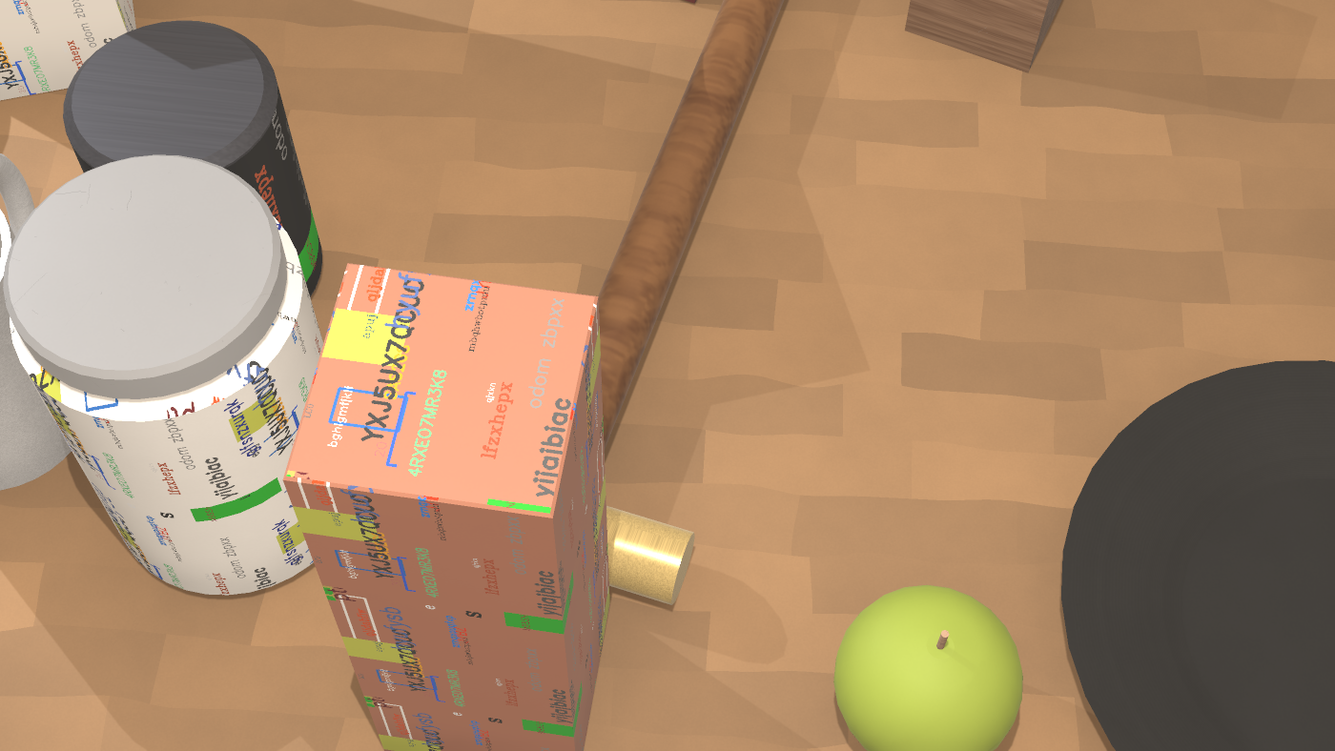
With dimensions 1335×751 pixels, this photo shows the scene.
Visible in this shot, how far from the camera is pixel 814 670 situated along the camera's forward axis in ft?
2.033

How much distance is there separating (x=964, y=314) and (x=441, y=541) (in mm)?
314

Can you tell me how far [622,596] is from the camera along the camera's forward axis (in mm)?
633

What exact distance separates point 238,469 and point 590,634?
12.4cm

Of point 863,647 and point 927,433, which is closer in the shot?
point 863,647

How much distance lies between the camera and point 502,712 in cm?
55.0

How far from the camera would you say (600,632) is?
23.83 inches

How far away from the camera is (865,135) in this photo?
744 mm

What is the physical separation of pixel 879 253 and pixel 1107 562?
16.0 centimetres

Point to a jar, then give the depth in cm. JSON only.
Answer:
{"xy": [173, 361], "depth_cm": 50.5}

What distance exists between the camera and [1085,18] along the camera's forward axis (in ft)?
2.560

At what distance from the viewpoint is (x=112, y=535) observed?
64.3cm

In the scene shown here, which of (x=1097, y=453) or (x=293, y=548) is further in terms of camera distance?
(x=1097, y=453)

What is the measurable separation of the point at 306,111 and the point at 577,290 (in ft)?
0.487

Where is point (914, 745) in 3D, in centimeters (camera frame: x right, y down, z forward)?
(7.9, 11.9, 56.3)

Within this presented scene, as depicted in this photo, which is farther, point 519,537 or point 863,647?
point 863,647

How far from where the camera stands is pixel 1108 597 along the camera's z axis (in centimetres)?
62.2

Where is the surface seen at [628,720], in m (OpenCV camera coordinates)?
(-0.013, 0.120, 0.609)
